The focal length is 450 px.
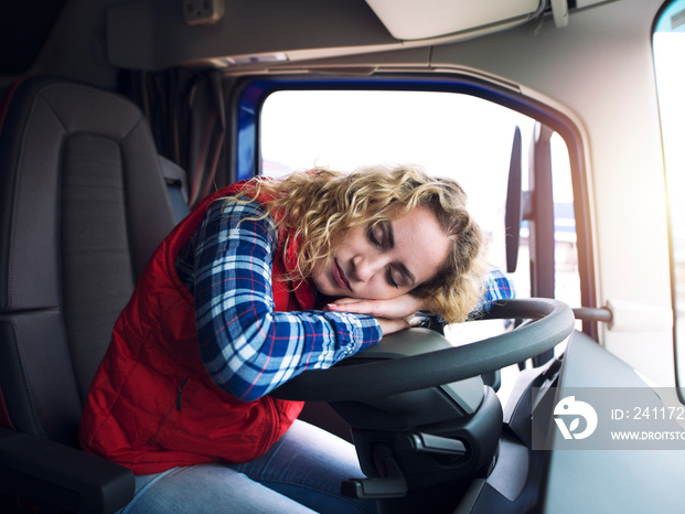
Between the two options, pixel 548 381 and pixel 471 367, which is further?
pixel 548 381

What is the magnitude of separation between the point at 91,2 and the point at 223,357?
91.8 inches

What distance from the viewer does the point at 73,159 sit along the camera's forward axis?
1178 mm

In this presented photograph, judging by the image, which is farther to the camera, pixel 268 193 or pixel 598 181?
pixel 598 181

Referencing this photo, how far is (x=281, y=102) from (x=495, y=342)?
5.86 ft

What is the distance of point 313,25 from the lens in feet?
5.52

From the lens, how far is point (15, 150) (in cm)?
100

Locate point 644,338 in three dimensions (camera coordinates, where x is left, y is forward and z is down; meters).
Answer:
(-0.86, 1.25, 0.23)

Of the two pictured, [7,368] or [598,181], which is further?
[598,181]

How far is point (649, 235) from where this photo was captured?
122 centimetres

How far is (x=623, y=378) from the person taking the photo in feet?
3.43

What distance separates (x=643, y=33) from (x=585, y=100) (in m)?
0.22

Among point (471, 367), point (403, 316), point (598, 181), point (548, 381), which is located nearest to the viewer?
point (471, 367)

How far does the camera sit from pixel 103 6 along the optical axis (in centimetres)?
219

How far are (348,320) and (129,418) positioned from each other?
1.63 feet

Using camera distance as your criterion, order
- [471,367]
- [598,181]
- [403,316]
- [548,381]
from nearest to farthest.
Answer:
[471,367] < [403,316] < [548,381] < [598,181]

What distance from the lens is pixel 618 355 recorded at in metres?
1.28

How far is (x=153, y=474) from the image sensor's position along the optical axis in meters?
0.91

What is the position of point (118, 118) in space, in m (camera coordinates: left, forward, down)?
(0.64, 1.31, -0.39)

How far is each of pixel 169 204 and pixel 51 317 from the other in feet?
1.61

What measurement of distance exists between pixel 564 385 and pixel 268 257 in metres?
0.64

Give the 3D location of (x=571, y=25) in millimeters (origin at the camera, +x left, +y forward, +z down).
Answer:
(-672, 1297, -676)

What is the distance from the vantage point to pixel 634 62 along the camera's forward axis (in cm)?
123
